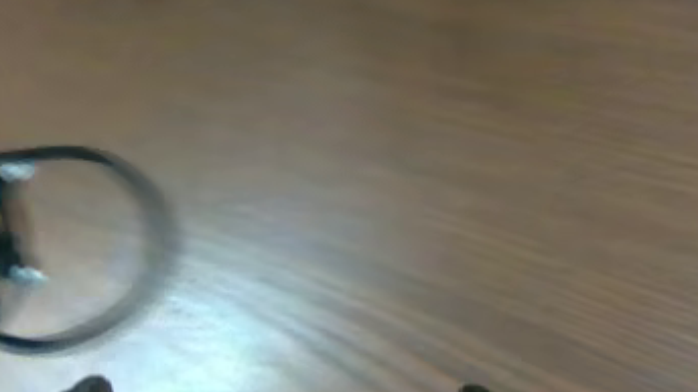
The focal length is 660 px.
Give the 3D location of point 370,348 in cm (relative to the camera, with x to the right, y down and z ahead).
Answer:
(0.7, 5.6, 24.8)

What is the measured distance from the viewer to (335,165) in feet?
0.811

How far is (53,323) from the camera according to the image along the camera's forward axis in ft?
1.201

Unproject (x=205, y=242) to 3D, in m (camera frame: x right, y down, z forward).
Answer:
(-0.064, 0.021, 0.290)

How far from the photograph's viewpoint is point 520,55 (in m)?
0.206

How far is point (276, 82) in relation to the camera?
0.258 metres

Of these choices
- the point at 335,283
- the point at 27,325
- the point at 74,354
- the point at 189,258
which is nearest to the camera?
the point at 335,283

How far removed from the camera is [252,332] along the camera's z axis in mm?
281

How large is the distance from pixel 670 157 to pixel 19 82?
332mm

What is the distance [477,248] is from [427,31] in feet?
0.242

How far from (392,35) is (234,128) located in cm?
8.2

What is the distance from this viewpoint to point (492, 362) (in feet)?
0.730

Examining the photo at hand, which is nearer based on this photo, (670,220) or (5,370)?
(670,220)

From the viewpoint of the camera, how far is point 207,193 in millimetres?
286

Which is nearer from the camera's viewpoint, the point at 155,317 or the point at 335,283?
the point at 335,283

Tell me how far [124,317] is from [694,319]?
0.828 ft

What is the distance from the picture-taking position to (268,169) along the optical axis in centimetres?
26.6

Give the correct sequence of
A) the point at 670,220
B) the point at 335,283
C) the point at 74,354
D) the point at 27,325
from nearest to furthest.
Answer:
the point at 670,220 < the point at 335,283 < the point at 74,354 < the point at 27,325

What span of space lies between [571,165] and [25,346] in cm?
33.8

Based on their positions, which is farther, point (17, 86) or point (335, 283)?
point (17, 86)

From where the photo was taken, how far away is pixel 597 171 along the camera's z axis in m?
0.198

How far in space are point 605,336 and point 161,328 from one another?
20.1cm

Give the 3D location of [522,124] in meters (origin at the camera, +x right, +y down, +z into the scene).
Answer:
(0.053, -0.022, 0.208)
